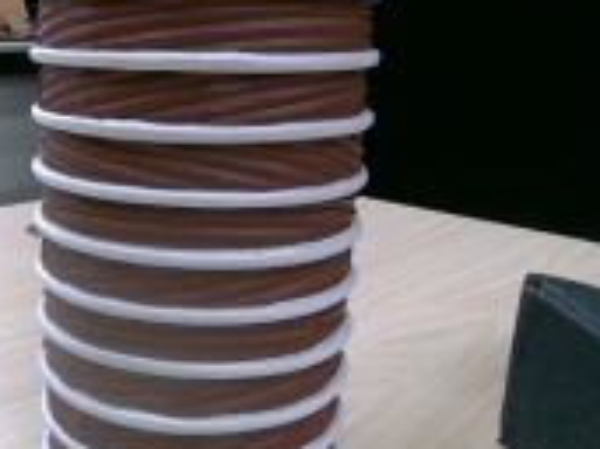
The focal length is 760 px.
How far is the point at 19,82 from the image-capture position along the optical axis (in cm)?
156.2

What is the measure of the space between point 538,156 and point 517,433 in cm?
72.5

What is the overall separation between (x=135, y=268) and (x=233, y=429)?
4.6 cm

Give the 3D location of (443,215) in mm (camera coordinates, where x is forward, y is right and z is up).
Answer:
(610, 104, 5)

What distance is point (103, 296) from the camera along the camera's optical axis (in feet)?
0.58

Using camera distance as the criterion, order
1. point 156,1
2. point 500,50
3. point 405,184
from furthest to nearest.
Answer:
point 405,184 > point 500,50 > point 156,1

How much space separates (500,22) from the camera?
0.80 meters

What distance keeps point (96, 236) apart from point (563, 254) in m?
0.41

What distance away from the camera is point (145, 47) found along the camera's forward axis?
16.0 cm

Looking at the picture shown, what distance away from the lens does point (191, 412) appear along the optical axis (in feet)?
0.59

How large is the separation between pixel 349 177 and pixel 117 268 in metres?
0.06

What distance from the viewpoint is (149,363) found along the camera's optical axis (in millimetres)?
175

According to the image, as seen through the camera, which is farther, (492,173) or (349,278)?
(492,173)

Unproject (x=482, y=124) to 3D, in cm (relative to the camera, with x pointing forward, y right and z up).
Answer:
(82.9, 17.7, 9.9)

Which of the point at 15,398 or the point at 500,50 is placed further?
the point at 500,50

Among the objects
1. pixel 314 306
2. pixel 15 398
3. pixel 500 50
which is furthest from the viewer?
pixel 500 50

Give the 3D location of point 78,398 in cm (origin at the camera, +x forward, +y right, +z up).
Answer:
(18.5, -5.6, -4.4)

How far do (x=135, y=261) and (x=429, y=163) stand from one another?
725 millimetres

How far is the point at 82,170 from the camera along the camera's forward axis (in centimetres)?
17.2

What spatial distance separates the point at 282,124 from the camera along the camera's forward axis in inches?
6.66

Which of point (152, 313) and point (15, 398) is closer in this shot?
point (152, 313)

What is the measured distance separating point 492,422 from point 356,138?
0.14m

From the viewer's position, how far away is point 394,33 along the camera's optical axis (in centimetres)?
87.0
